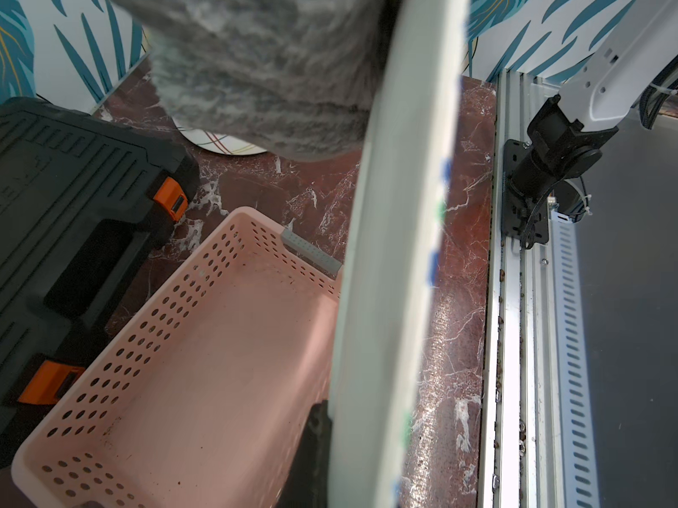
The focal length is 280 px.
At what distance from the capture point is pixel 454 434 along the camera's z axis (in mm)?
344

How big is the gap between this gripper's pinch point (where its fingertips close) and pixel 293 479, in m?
0.033

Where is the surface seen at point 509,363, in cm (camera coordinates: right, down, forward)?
(22.7, 13.6, 38.2)

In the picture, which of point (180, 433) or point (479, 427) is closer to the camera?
point (180, 433)

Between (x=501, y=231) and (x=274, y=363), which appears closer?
(x=274, y=363)

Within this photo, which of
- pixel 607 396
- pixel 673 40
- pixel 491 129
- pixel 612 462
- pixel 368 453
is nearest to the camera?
pixel 368 453

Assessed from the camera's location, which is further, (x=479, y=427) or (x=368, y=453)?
(x=479, y=427)

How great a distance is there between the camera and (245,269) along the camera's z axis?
398 mm

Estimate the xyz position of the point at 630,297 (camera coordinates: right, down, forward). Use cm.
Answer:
(43.6, 6.1, 43.3)

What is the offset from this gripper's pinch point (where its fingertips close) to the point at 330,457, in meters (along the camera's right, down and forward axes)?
(-0.001, -0.004, -0.027)

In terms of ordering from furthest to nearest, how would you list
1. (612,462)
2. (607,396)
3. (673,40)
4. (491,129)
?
(491,129) → (607,396) → (612,462) → (673,40)

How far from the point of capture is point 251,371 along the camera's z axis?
34.6 centimetres

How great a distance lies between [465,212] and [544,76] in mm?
421

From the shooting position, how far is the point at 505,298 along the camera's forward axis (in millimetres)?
421

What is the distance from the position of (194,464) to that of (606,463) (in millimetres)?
473

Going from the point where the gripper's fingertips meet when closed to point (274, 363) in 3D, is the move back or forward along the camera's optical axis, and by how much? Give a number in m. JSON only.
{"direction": "forward", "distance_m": 0.256}

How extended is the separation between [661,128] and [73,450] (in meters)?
1.069

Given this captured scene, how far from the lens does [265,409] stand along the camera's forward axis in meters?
0.331

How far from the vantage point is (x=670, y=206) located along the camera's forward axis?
51.4cm

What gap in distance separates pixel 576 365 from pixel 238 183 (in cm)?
54.6

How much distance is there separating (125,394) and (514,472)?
45.0cm

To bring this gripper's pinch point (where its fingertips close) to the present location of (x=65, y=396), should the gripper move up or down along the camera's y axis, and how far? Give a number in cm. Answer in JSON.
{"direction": "down", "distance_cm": 6.9}

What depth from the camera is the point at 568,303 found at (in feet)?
1.386

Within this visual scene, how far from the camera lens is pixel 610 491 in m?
0.332

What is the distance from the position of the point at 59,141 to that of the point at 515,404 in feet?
2.199

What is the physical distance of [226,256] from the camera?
14.39 inches

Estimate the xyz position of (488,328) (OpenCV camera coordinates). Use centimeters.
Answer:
(21.0, 9.8, 40.4)
